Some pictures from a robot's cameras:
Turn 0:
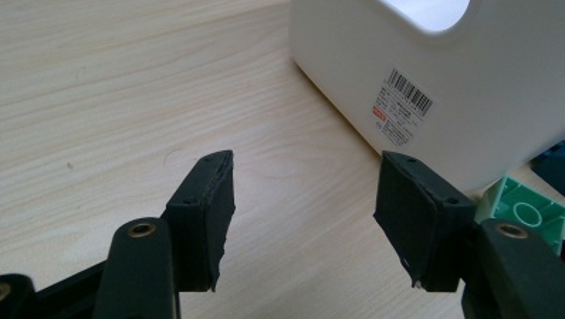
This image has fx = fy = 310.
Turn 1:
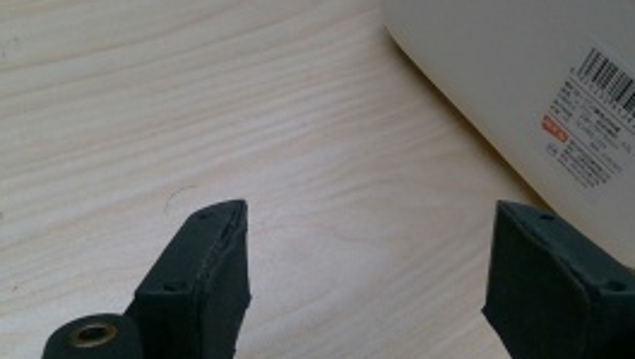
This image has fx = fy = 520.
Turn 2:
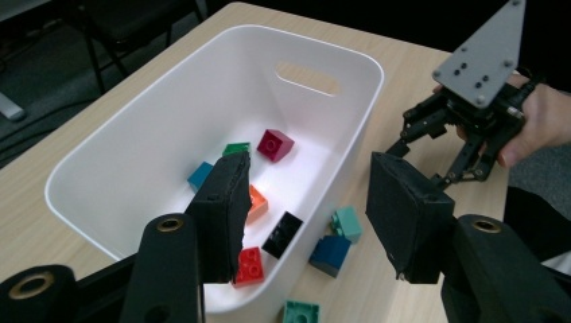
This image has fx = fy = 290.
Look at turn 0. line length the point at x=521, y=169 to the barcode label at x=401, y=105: 11.2 cm
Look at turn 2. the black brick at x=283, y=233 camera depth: 30.1 cm
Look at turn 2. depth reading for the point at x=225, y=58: 32.8 cm
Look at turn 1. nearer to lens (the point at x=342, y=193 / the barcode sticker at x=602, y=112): The barcode sticker at x=602, y=112
